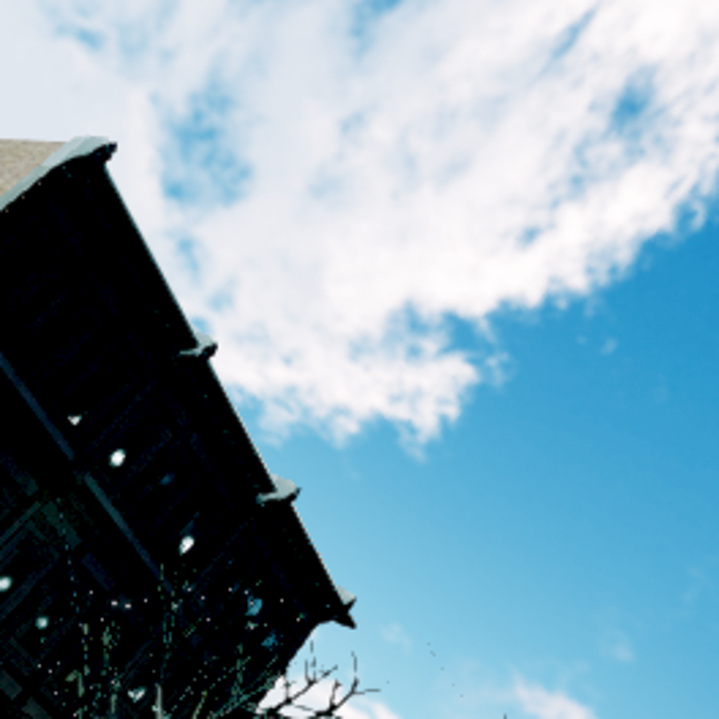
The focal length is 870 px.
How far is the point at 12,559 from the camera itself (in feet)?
55.4

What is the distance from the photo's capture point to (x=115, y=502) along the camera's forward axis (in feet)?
61.4

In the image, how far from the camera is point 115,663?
19.4m

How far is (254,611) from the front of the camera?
23.1m

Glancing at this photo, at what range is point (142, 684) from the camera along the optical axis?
20198 mm
